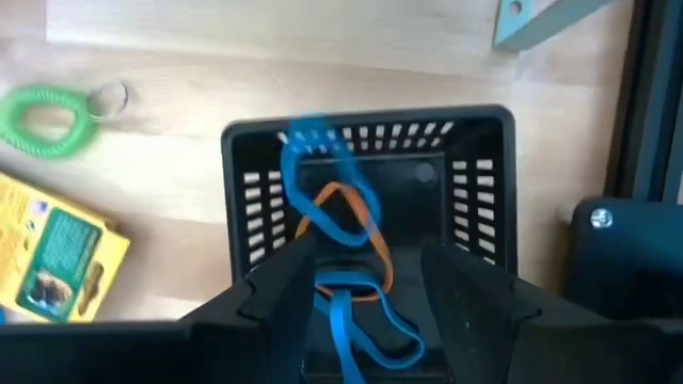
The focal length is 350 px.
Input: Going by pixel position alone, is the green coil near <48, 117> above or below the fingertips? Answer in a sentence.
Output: In the picture, the green coil near <48, 117> is above the fingertips.
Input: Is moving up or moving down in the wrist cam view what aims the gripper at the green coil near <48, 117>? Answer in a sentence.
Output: That's a move up.
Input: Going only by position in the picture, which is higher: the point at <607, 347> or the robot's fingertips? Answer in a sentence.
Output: The robot's fingertips are higher in the picture.
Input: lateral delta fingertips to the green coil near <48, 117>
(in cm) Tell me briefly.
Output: 17.9 centimeters left, roughly.
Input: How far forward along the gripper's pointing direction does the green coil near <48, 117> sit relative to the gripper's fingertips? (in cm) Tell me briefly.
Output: Around 10.4 centimeters forward.
